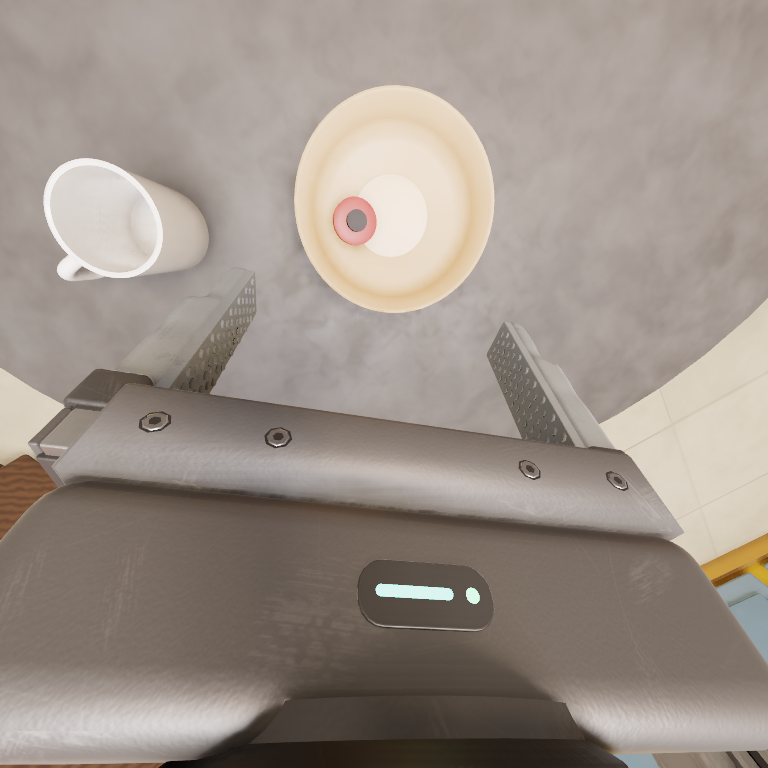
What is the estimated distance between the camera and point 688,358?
1.435 feet

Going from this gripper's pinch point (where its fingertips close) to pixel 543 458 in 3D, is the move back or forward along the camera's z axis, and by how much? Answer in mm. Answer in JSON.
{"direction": "back", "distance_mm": 79}

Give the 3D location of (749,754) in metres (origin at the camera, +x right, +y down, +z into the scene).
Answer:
(0.533, 0.540, 0.475)

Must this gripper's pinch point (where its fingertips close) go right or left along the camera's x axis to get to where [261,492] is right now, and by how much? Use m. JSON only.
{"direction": "left", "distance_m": 0.019}

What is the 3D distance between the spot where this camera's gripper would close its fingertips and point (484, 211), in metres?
0.225

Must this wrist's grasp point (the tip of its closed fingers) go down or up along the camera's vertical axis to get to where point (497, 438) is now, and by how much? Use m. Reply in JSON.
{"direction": "down", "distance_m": 0.043}

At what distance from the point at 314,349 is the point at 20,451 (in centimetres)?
161.6

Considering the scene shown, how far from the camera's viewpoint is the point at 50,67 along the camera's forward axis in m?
0.280

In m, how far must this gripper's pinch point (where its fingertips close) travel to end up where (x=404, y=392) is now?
0.274

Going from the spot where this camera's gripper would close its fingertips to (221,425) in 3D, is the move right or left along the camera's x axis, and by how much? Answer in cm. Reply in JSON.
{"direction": "left", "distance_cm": 2.8}

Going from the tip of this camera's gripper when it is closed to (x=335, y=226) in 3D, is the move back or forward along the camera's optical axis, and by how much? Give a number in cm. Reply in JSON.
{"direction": "forward", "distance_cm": 17.2}

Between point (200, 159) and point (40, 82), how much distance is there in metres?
0.134

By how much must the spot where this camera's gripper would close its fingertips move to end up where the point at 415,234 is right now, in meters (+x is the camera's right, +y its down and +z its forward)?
(0.034, -0.128, 0.196)

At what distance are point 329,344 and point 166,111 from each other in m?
0.258

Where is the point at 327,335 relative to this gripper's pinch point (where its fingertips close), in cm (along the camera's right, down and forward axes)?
(-6.6, -2.6, 23.4)

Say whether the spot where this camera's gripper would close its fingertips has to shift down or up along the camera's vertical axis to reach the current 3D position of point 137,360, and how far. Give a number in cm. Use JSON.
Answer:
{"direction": "down", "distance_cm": 2.5}

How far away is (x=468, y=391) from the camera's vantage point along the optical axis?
0.426 meters

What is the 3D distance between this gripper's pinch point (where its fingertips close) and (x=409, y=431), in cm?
9.2

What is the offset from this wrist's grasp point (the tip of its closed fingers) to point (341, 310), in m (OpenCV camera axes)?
(-0.048, -0.054, 0.225)

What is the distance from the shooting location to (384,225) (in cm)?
34.0
